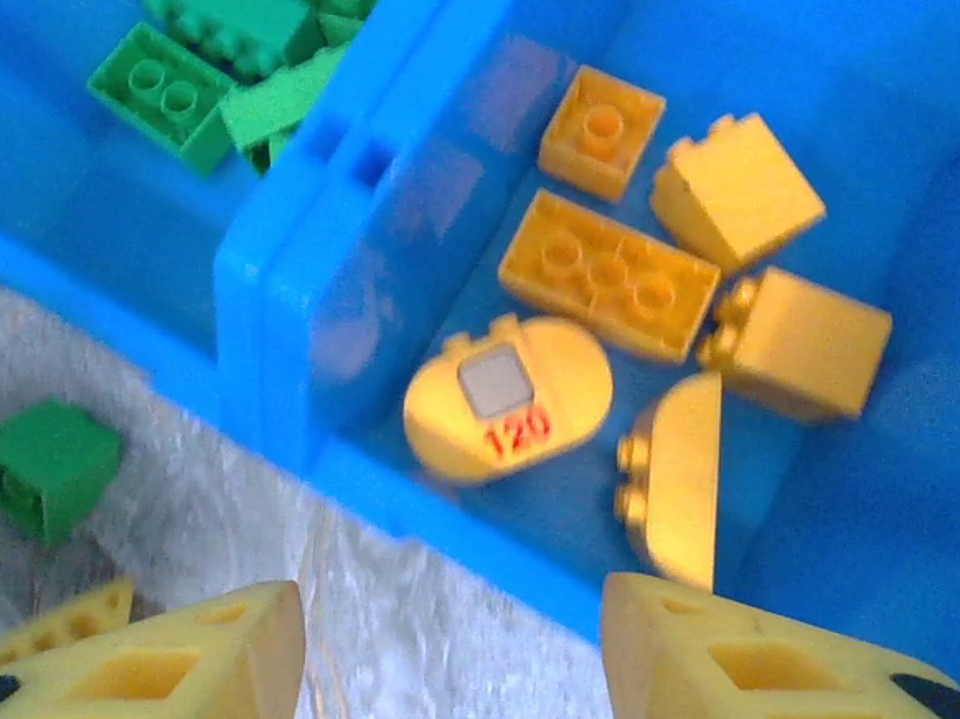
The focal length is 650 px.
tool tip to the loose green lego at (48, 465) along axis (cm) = 10
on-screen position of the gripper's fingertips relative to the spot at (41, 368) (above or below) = below
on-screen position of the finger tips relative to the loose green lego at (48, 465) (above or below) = below
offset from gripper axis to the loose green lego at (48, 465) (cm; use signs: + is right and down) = (-13, 4)
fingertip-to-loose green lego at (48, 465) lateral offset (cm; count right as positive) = -13
